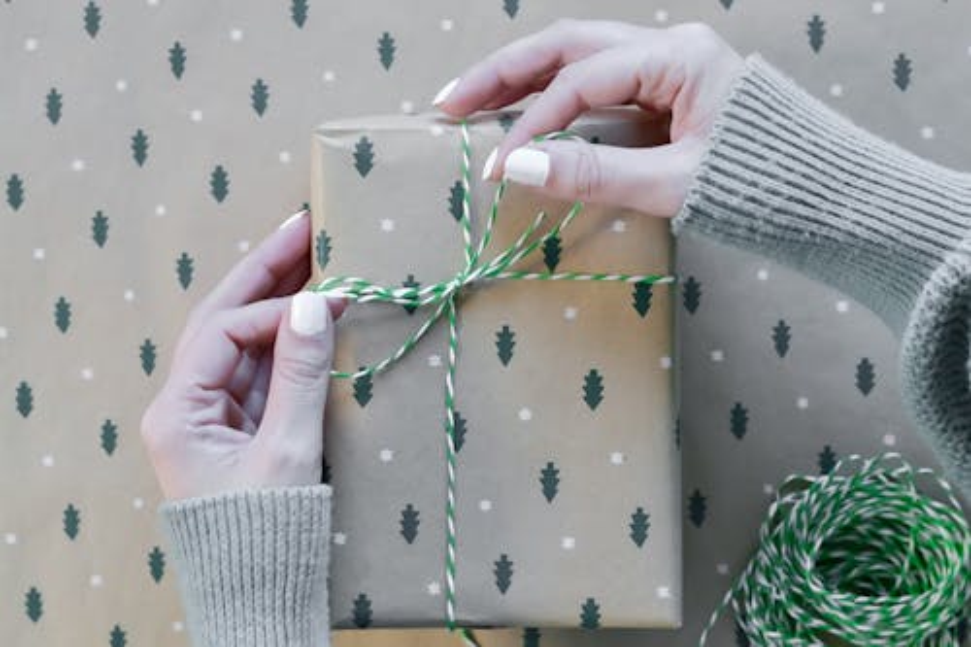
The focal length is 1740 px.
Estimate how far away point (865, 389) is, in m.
0.75
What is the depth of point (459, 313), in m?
0.66
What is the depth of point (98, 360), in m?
0.77
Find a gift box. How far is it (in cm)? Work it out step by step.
Location: (513, 393)
Edges: (439, 117), (544, 622)
Size in pixels = √((544 − 439)² + (622 − 117)²) = 516 px
True size ≈ 19.5 cm
Distance = focal length × true size / size in pixels = 1740 × 19.5 / 516 = 65.8 cm
